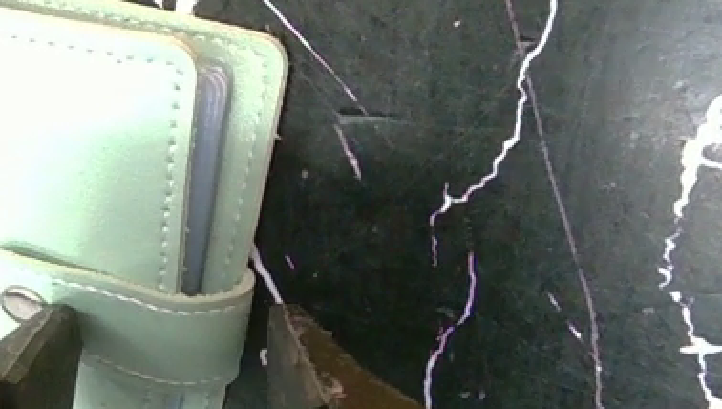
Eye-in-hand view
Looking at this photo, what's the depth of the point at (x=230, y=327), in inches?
5.7
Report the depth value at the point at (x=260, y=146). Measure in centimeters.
13.7
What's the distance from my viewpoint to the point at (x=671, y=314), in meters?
0.137
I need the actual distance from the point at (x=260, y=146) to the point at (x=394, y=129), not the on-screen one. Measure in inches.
0.9
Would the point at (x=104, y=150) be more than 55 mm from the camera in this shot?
Yes
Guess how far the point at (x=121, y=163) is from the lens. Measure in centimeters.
13.0
